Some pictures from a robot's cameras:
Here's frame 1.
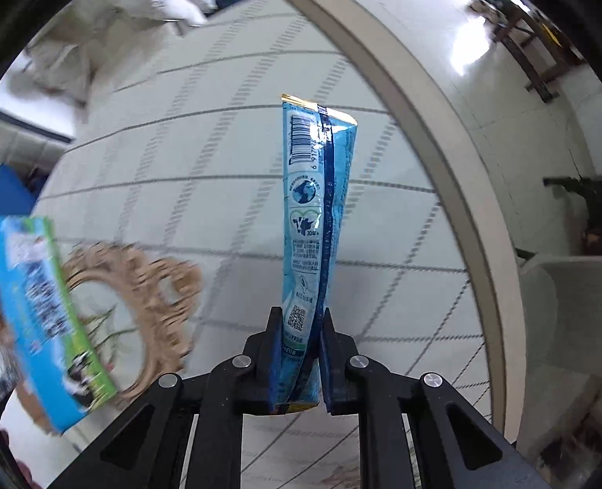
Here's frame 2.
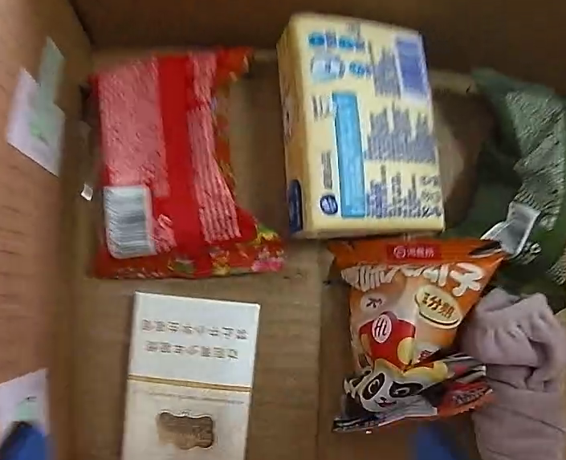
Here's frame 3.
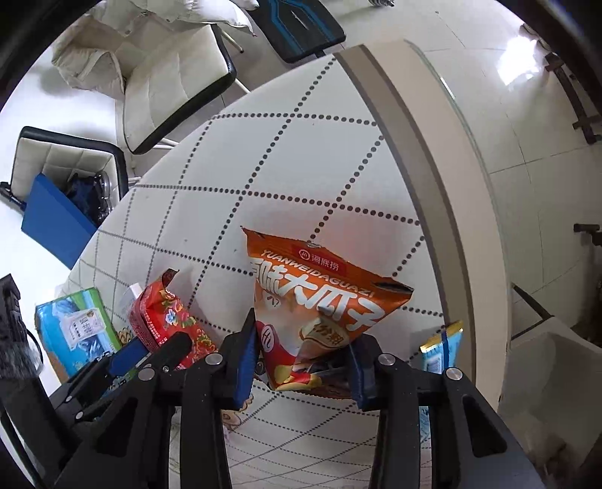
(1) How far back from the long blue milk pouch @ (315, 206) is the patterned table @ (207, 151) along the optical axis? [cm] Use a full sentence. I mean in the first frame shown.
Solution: The range offset of the patterned table @ (207, 151) beyond the long blue milk pouch @ (315, 206) is 8.2 centimeters.
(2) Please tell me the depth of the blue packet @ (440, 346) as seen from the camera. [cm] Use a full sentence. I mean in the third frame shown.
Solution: The distance from the camera to the blue packet @ (440, 346) is 13.3 centimeters.
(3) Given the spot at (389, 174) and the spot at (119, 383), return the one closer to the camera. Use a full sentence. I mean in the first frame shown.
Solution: Checking the spot at (389, 174) against the spot at (119, 383), the one with less depth is the spot at (389, 174).
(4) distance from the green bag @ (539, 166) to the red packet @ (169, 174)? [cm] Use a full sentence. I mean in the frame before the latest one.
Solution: As the crow flies, the green bag @ (539, 166) to the red packet @ (169, 174) is 16.5 centimeters.
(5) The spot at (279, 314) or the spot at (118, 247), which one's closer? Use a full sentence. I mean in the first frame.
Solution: Looking at the spot at (118, 247) and the spot at (279, 314), what sits nearer the lens is the spot at (279, 314).
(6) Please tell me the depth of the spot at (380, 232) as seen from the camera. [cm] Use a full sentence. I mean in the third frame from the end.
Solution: The range from the camera to the spot at (380, 232) is 16.5 centimeters.
